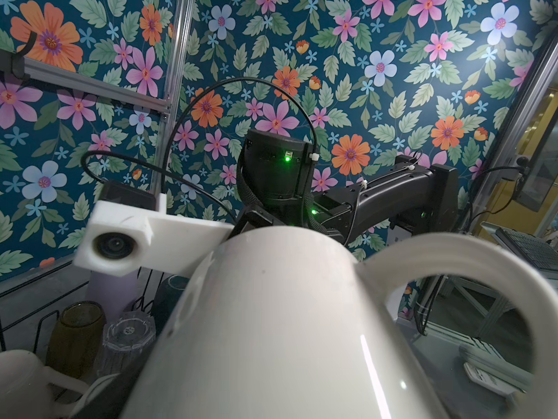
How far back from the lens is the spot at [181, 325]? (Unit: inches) 2.5 inches
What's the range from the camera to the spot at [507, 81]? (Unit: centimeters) 63.1 centimeters
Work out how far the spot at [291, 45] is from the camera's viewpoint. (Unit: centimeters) 71.4 centimeters
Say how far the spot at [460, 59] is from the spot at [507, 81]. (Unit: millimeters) 139 millimeters
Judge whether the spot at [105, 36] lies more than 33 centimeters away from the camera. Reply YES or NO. YES
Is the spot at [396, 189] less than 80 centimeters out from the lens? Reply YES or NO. YES
